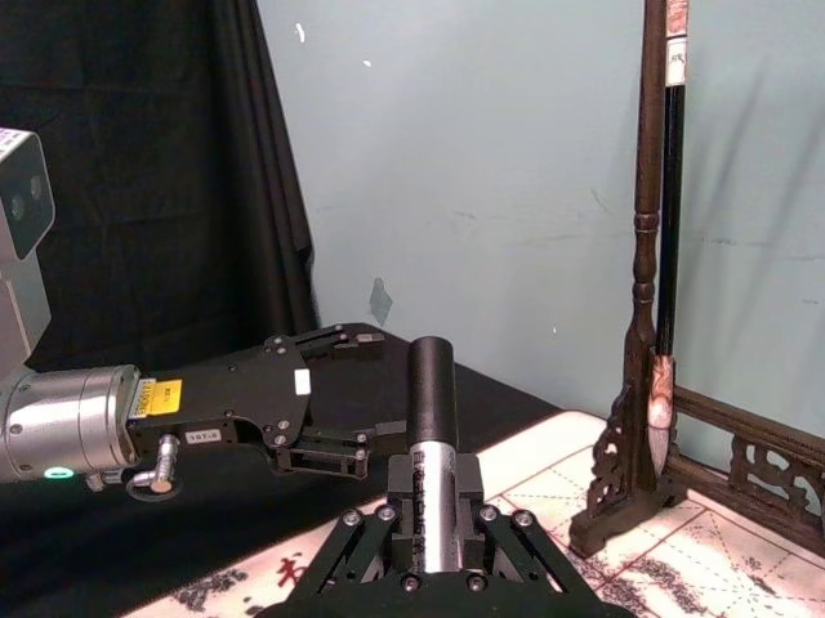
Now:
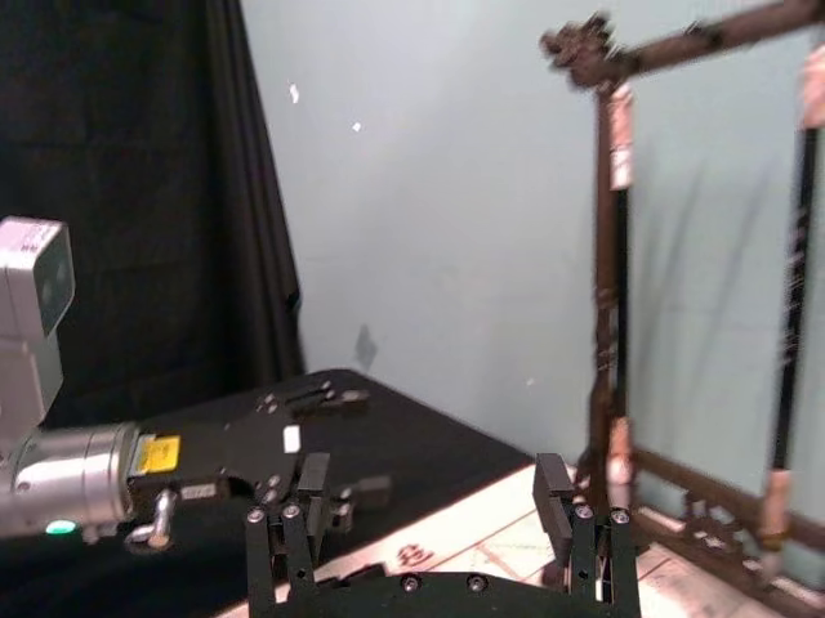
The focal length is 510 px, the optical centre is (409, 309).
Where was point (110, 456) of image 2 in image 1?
[106, 398]
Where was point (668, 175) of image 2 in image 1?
[719, 88]
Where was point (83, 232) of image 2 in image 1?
[87, 184]
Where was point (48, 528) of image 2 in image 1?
[46, 473]
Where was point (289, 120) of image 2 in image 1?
[296, 62]
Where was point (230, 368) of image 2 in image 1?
[243, 325]
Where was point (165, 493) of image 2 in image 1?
[168, 437]
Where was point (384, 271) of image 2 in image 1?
[399, 218]
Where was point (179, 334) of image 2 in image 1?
[190, 289]
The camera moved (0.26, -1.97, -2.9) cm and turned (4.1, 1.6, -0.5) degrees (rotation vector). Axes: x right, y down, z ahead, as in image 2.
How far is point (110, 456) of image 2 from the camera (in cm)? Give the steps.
Same point in image 1: (106, 398)
Lens distortion: small
With the camera's turn undone = (106, 398) rotated by (-4.1, -1.6, 0.5) degrees = (81, 435)
Disparity in x = 81 − 110 = -29 px
Pixels from centre = 81 − 409 = -328 px
Depth = (focal length × move right − pixels from centre × move ahead) ÷ disparity = (510 × 0.26 − (-328) × (-2.9)) ÷ (-29) = (132.6 − 951.2) ÷ (-29) = -818.6 ÷ (-29) = 28.2 cm
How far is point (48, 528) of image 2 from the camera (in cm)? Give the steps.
Same point in image 1: (46, 473)
Lens distortion: small
With the camera's turn undone = (46, 473) rotated by (-4.1, -1.6, 0.5) degrees = (12, 515)
Disparity in x = 12 − 48 = -36 px
Pixels from centre = 12 − 409 = -397 px
Depth = (focal length × move right − pixels from centre × move ahead) ÷ disparity = (510 × 0.26 − (-397) × (-2.9)) ÷ (-36) = (132.6 − 1151.3) ÷ (-36) = -1018.7 ÷ (-36) = 28.3 cm
